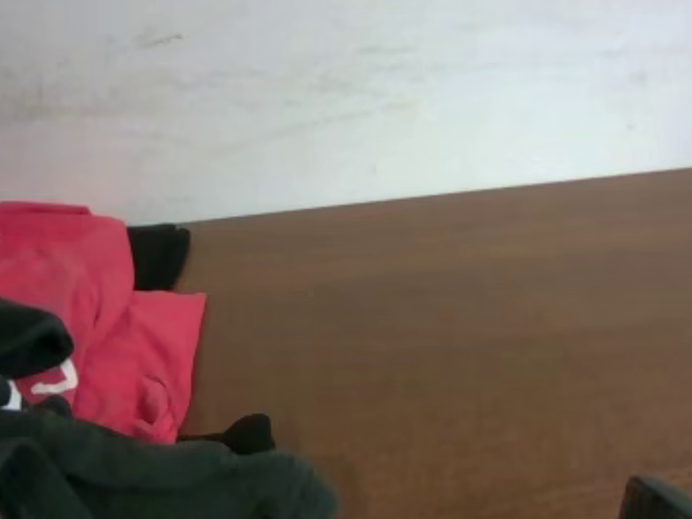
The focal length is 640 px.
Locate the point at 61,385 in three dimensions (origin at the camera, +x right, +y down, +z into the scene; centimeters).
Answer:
(-16.4, 7.2, 35.2)

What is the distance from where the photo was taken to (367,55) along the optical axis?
576 mm

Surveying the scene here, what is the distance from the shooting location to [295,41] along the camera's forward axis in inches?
22.02

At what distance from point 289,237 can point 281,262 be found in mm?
48

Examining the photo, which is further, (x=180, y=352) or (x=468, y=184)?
(x=468, y=184)

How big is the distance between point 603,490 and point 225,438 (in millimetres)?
193

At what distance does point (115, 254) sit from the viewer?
0.513 m

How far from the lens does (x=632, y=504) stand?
93 millimetres

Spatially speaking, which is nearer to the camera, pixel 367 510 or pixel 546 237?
pixel 367 510

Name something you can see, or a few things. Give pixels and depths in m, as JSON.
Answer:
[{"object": "red cloth", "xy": [2, 260], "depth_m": 0.500}]

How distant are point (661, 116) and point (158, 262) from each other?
0.511 metres

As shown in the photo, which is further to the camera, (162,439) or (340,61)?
(340,61)

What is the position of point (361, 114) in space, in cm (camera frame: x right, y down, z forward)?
(1.4, -13.5, 59.9)

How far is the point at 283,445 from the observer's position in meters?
0.341

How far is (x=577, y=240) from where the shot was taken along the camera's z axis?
0.545 metres

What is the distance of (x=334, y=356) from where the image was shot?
412 mm

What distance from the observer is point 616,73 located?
2.049 feet

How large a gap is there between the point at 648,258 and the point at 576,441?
0.236 metres
